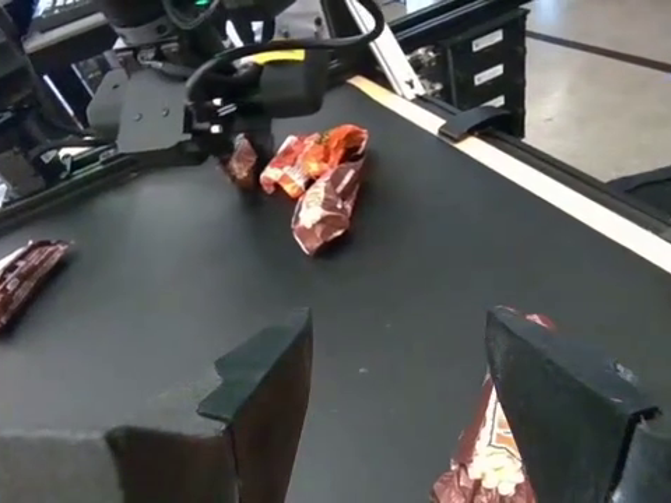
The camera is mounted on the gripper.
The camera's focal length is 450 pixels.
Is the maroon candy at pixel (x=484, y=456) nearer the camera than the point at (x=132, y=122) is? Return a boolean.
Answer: true
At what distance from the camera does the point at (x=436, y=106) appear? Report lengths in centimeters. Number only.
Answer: 42.9
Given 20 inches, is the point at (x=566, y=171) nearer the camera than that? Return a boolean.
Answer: true
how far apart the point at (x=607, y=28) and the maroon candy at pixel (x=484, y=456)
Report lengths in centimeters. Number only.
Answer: 278.4
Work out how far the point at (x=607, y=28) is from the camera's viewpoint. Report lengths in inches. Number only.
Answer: 89.0
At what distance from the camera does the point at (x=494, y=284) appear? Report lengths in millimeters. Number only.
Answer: 247
